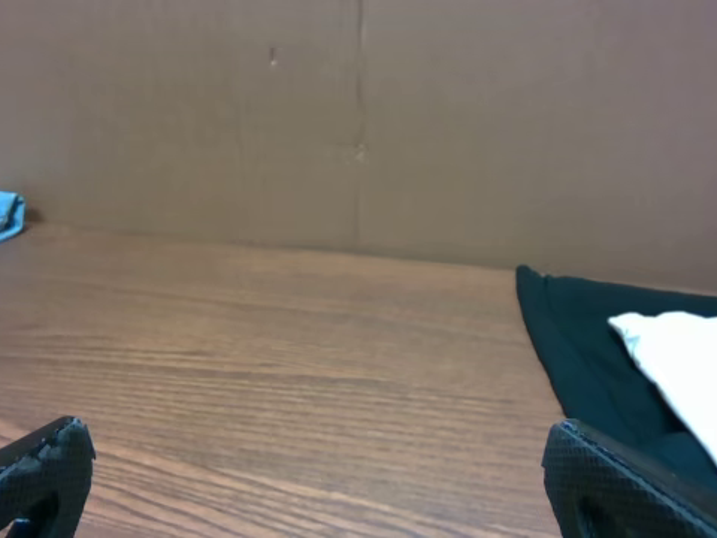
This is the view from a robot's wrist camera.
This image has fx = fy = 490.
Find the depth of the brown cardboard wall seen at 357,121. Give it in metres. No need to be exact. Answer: 0.58 metres
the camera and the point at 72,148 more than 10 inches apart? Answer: yes
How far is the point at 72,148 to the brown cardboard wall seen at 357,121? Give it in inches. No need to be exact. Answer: 16 inches
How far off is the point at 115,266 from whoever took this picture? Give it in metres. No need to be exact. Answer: 0.59 metres
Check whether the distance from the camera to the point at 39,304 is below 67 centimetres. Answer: yes
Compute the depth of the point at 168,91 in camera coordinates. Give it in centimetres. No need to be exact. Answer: 59 centimetres
